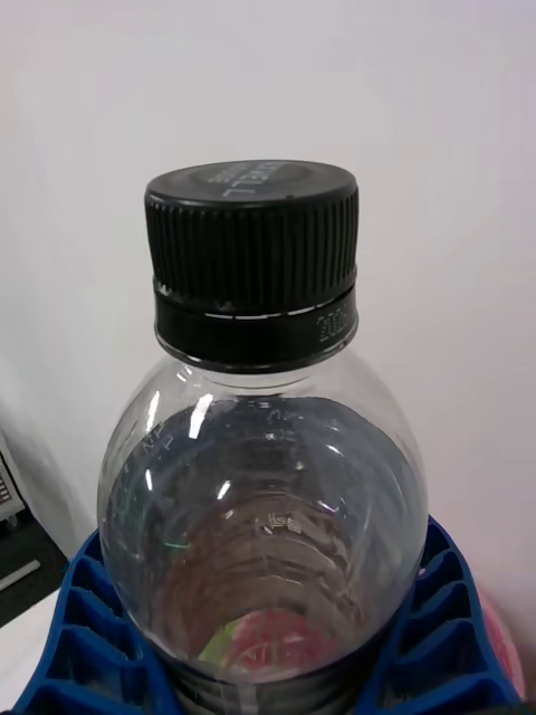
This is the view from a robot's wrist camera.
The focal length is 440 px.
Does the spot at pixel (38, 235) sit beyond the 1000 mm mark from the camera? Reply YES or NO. NO
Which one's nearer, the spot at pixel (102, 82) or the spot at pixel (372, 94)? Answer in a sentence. Out of the spot at pixel (102, 82) and the spot at pixel (372, 94), closest to the camera is the spot at pixel (372, 94).
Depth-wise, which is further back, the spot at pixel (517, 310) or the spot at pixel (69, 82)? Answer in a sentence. In terms of distance to the camera, between the spot at pixel (517, 310) and the spot at pixel (69, 82) the larger belongs to the spot at pixel (69, 82).
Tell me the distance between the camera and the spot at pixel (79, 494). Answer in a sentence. In camera coordinates, the spot at pixel (79, 494) has a depth of 1240 mm.
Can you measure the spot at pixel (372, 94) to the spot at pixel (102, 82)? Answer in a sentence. From the spot at pixel (372, 94) to the spot at pixel (102, 82) it is 278 mm.
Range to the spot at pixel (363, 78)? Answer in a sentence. Seen from the camera, the spot at pixel (363, 78) lies at a depth of 213 mm.
